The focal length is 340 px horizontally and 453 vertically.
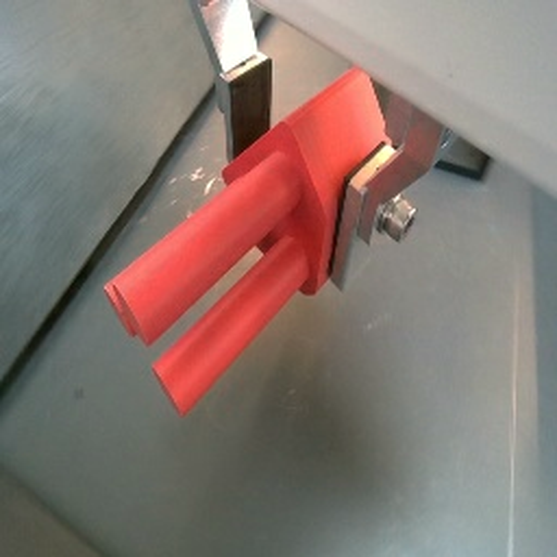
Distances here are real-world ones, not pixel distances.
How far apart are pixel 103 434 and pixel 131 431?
0.049 feet

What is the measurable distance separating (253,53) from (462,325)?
0.156 m

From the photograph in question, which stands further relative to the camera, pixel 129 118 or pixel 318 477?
pixel 129 118

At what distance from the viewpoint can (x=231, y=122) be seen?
0.502 feet

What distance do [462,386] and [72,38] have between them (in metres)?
0.293

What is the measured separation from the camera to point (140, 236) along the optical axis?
23.6 centimetres

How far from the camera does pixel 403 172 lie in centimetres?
10.4

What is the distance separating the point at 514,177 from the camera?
0.243m

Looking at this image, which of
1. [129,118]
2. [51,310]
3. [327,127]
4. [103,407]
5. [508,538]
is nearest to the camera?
[327,127]

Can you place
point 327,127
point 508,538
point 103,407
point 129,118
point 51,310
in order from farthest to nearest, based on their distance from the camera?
1. point 129,118
2. point 51,310
3. point 103,407
4. point 508,538
5. point 327,127

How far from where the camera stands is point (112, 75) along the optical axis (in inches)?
9.60

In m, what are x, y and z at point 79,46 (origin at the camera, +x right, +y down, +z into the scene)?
(-0.133, -0.121, 0.232)

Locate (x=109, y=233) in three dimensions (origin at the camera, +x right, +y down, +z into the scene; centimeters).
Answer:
(-11.1, -2.4, 23.1)

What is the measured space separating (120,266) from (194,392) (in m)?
0.141

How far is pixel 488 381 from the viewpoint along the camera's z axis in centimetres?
17.7

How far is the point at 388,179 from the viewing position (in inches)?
4.26

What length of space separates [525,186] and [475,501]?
0.575 ft

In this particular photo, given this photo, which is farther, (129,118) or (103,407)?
(129,118)

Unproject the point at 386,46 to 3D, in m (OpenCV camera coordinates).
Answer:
(0.022, -0.034, 0.066)

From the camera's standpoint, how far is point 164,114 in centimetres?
26.5

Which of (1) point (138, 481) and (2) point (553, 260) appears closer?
(1) point (138, 481)

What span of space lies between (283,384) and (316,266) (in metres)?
0.067

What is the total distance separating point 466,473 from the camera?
0.157 m
